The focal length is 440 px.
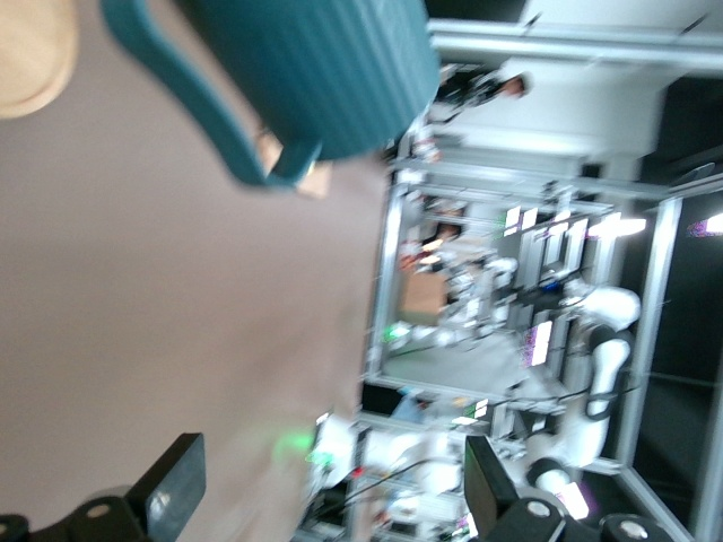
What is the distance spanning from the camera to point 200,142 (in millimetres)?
508

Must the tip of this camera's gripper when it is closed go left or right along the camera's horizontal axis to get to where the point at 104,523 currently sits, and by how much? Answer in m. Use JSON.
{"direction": "left", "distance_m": 0.048}

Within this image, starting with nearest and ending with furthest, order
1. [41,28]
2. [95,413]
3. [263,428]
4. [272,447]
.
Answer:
[41,28], [95,413], [263,428], [272,447]

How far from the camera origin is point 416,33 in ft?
0.494

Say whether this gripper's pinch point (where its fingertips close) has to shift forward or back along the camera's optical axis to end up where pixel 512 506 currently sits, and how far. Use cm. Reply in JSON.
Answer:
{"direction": "back", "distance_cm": 5.7}

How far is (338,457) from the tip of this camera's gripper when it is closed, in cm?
122.8

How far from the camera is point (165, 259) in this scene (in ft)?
1.556

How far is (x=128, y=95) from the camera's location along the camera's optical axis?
38.7cm

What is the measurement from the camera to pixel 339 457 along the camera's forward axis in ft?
4.244

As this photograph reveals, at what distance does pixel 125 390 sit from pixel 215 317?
0.576 feet

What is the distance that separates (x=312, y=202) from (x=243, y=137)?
0.821m

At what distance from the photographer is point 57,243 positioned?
1.103 ft

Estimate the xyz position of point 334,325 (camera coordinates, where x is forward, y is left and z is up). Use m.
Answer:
(1.374, 0.094, -0.156)

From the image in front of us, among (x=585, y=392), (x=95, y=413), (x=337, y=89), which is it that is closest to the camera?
(x=337, y=89)

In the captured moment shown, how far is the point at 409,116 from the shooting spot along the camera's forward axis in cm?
16.1

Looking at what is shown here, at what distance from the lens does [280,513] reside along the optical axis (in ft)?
3.485

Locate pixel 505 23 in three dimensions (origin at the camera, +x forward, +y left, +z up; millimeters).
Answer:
(692, -224, 403)

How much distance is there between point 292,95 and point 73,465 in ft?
1.339

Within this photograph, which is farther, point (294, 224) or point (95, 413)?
point (294, 224)

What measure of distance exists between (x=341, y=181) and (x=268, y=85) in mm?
1069

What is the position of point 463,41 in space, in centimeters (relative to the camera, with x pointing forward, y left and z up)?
(71.2, -16.2, 38.5)

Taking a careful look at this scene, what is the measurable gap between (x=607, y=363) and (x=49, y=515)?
1.101m

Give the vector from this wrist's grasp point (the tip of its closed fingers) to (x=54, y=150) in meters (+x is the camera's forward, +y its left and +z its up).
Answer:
(0.158, 0.220, 0.155)

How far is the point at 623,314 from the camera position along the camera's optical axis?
1.079 m

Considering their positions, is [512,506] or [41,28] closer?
[512,506]

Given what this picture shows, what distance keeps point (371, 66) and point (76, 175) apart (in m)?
0.308

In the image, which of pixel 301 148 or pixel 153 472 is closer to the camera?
pixel 153 472
